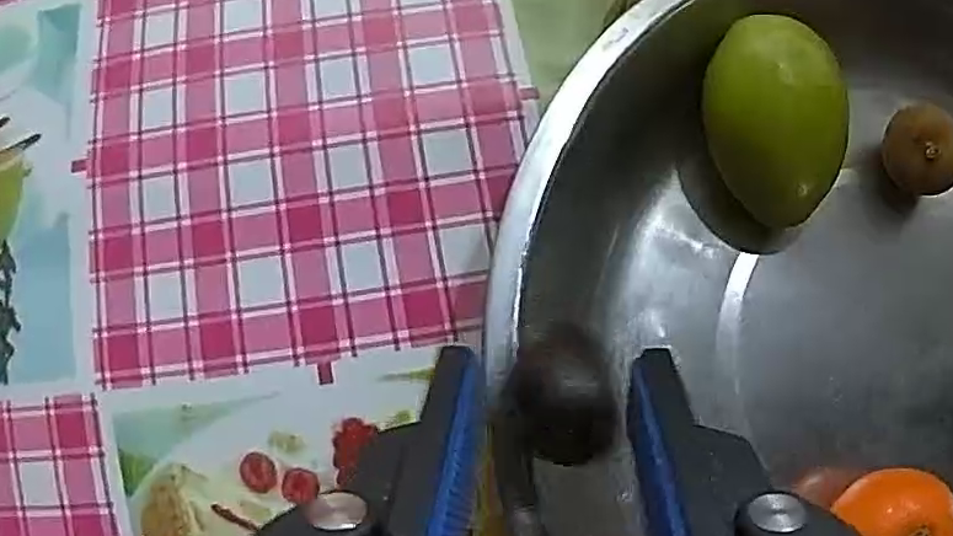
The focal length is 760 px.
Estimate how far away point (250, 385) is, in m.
0.167
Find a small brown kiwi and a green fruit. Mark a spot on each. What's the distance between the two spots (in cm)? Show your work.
Small brown kiwi: pixel (926, 150), depth ≈ 19.1 cm
Green fruit: pixel (776, 95), depth ≈ 17.5 cm
Offset in the image plane ≈ 5.1 cm
Depth offset = 19.1 − 17.5 = 1.6 cm
Total distance = √(offset in the image plane² + depth offset²) = √(5.1² + 1.6²) = 5.3 cm
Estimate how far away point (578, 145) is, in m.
0.169
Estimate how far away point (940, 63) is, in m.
0.217
